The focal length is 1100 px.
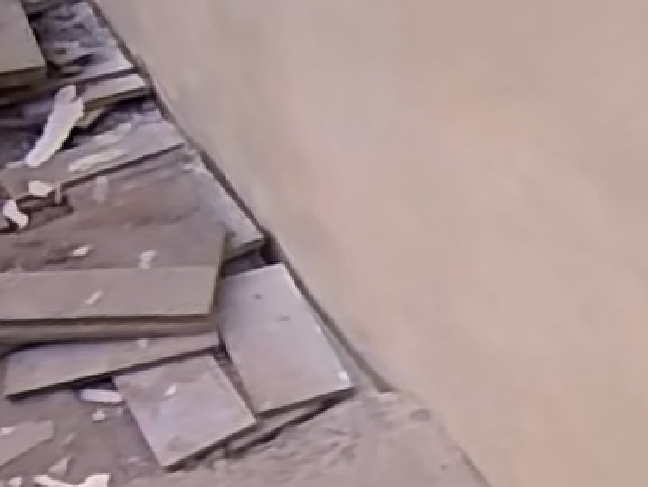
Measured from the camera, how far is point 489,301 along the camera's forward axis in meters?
0.748

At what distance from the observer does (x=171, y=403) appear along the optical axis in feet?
3.096

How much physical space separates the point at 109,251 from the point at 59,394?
17.0 cm

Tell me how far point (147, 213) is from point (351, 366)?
0.296 m

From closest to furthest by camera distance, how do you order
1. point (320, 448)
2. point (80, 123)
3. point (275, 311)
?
point (320, 448) → point (275, 311) → point (80, 123)

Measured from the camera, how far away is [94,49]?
57.34 inches

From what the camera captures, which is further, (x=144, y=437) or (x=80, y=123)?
(x=80, y=123)

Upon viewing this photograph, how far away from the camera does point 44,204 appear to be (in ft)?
3.903

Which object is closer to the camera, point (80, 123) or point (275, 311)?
point (275, 311)

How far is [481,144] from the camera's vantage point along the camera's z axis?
71.0 centimetres

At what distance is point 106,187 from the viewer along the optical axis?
3.957 ft

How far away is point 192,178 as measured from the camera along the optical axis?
1.182m

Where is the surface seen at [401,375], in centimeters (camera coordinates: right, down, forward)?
(6.3, 10.9, 90.1)

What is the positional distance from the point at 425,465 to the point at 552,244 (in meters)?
0.256

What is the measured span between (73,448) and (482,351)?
37.0 centimetres

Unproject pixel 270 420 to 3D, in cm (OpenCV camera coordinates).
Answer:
(-4.5, 14.8, 91.1)

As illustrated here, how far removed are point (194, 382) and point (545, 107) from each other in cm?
44.6

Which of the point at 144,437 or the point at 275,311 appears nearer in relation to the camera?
the point at 144,437

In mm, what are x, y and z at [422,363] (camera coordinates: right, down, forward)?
(77, 95, 862)

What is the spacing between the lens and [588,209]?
24.68 inches

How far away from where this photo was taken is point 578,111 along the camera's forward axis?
61.1 cm

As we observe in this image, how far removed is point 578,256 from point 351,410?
326 mm

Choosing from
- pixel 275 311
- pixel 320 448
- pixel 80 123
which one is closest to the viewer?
pixel 320 448
